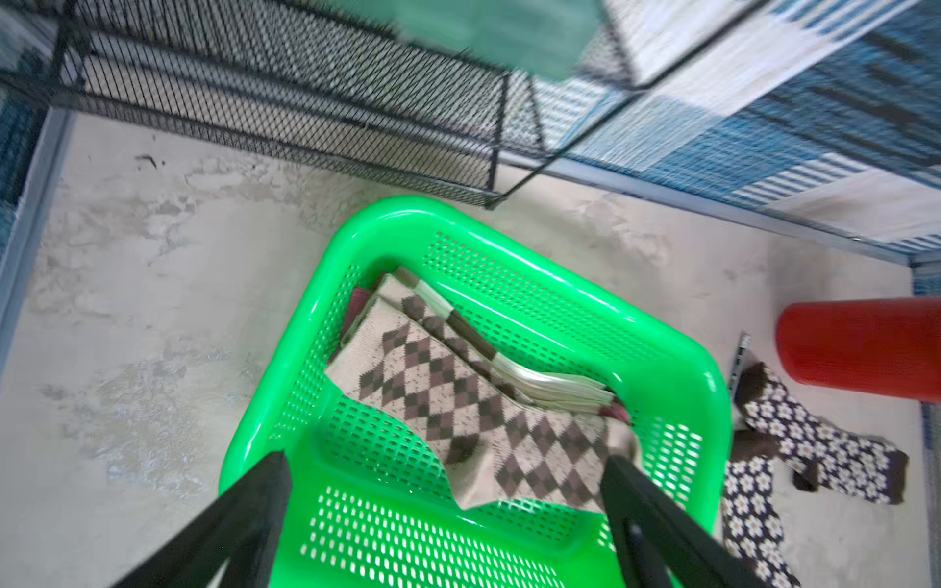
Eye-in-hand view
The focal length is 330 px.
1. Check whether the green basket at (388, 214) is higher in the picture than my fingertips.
yes
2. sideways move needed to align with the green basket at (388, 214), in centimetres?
4.9 centimetres left
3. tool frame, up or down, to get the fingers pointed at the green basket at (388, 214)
up
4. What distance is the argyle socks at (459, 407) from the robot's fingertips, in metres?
0.201 metres
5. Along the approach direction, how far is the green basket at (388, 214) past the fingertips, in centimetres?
17.1 centimetres
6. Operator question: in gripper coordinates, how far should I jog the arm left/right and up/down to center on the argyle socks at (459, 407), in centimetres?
0.3 centimetres right / 13.3 centimetres down
